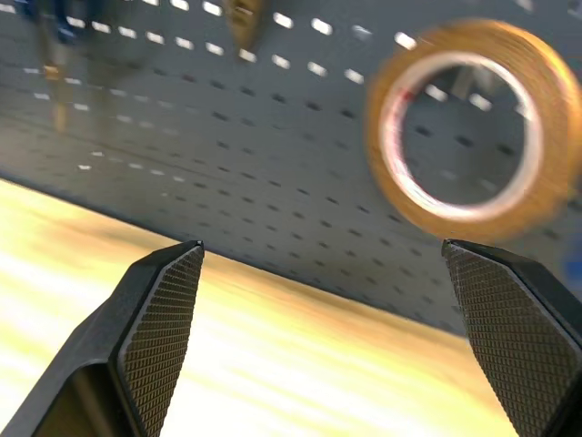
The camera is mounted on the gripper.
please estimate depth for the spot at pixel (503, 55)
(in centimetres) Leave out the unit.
16.7
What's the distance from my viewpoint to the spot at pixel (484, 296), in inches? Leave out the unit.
3.3
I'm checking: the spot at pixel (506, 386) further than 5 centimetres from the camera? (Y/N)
Y
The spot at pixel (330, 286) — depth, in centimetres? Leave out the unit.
32.6
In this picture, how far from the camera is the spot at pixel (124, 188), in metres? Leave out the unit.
0.347
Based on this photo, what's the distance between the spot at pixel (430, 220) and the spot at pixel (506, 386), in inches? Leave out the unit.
6.8
